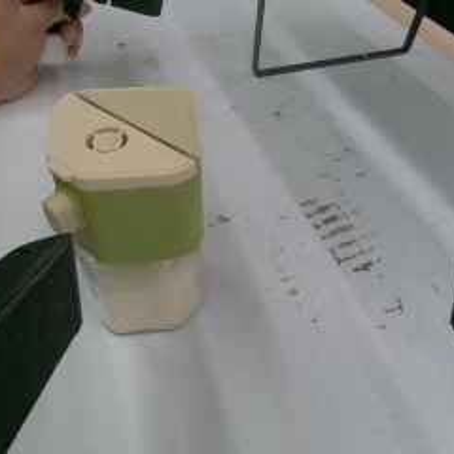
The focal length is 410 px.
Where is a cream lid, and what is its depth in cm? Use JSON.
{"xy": [108, 154], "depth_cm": 15.5}
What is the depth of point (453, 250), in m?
0.293
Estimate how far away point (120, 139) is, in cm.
16.1
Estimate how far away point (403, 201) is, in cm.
32.3
